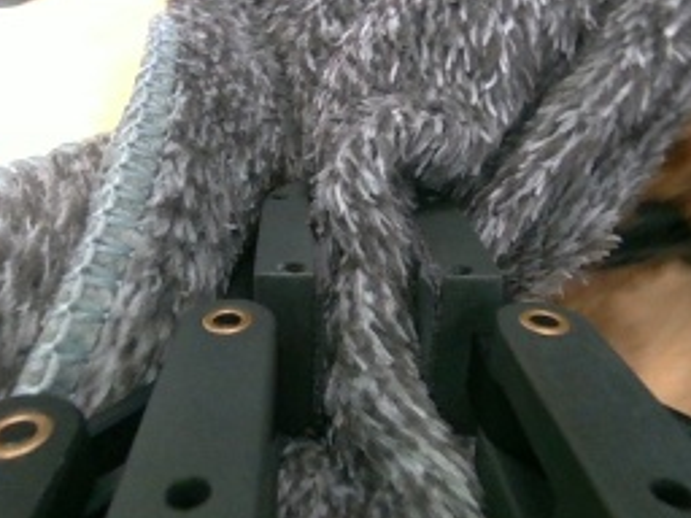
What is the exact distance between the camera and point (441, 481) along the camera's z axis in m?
0.078

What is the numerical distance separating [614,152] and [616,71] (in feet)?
0.044

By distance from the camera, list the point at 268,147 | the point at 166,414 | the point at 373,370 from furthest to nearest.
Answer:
the point at 268,147
the point at 373,370
the point at 166,414

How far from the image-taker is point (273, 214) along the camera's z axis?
3.86 inches

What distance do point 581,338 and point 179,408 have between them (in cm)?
4.9

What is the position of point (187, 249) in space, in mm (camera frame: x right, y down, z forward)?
(-27, -2, 100)

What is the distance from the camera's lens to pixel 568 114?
0.100 metres

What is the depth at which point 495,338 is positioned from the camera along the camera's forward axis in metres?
0.078

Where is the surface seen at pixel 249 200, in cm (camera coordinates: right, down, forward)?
(-1.8, -1.1, 10.9)

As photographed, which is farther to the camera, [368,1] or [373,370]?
[368,1]

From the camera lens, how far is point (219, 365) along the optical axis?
0.223 feet

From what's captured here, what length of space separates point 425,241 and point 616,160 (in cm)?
4.0

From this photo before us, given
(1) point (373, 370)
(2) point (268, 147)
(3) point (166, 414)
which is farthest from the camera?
(2) point (268, 147)

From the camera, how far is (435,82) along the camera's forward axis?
0.103m

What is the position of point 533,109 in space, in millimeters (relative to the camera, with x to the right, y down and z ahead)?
(33, -27, 105)

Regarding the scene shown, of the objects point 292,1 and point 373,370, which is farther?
point 292,1

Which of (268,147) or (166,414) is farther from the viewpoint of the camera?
(268,147)

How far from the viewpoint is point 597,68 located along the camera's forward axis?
0.101 metres

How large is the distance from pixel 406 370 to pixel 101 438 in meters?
0.042

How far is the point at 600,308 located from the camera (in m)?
0.259

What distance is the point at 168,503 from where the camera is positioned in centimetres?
5.2

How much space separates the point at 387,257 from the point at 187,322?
0.032 m

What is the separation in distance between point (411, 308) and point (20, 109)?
10.72 inches
